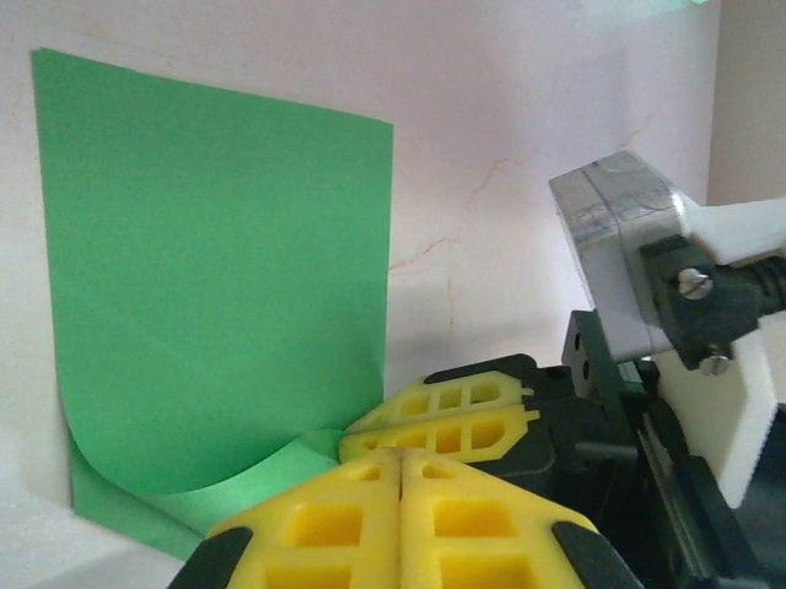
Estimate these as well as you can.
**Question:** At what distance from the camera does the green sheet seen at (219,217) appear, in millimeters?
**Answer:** 129 millimeters

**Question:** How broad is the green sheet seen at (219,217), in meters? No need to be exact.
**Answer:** 0.10 meters

